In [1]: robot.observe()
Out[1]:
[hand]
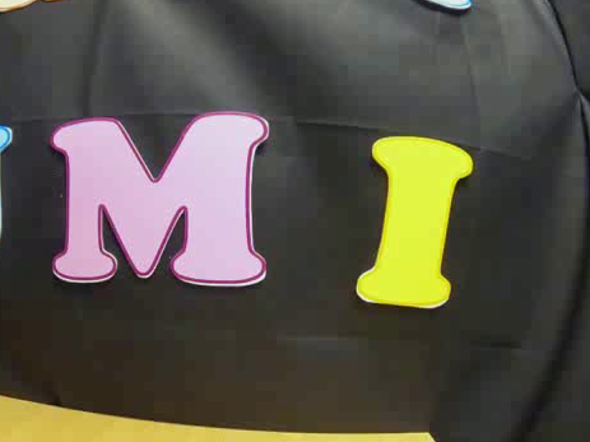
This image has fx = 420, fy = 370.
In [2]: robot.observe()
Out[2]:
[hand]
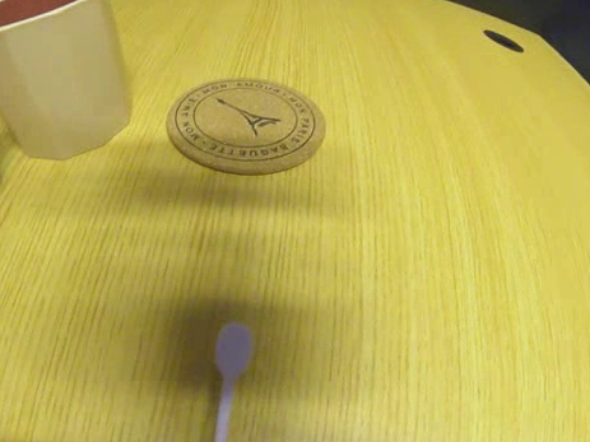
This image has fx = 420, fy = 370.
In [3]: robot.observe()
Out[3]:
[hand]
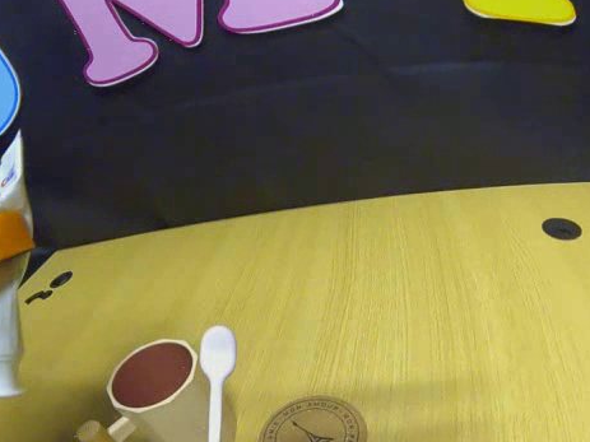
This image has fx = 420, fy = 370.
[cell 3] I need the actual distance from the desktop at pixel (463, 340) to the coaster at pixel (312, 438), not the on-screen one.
6.4 inches

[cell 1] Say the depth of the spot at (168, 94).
24.1 inches

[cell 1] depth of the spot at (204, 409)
25.2 inches

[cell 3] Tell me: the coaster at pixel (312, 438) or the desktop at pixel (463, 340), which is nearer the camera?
the coaster

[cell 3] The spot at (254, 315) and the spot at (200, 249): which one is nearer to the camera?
the spot at (254, 315)

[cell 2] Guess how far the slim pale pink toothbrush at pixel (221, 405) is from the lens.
5.3 inches

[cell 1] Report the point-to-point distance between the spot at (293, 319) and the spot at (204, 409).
9.9 inches

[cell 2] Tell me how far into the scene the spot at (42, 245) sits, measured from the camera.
6.6 inches

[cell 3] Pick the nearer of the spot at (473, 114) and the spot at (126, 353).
the spot at (126, 353)

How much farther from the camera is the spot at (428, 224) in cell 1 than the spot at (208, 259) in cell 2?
18.4 inches

